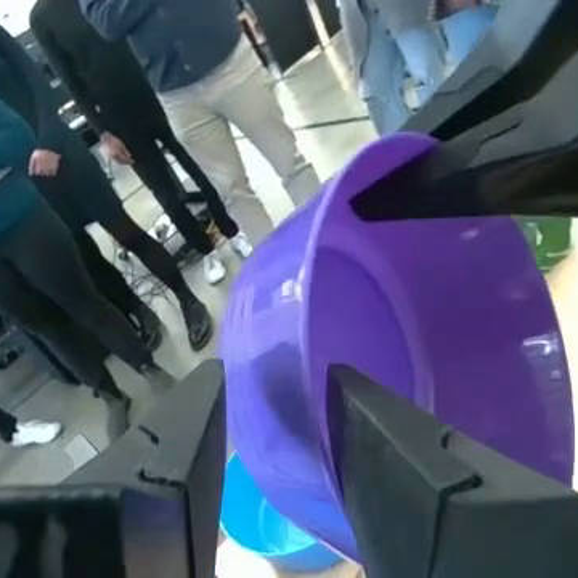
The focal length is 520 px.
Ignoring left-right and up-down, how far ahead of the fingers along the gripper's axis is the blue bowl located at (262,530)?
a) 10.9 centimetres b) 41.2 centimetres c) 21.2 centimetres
c

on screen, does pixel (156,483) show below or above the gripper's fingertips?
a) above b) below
b

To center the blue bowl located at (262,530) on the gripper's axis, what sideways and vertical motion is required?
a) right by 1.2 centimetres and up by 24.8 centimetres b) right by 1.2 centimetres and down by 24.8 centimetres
b

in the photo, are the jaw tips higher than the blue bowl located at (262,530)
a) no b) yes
b

